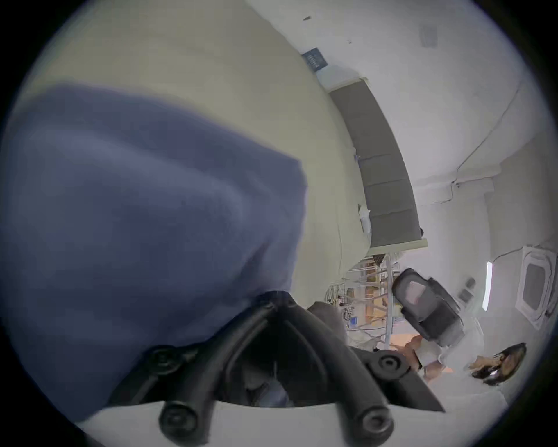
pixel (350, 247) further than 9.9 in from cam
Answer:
yes
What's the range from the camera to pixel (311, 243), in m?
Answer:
0.260
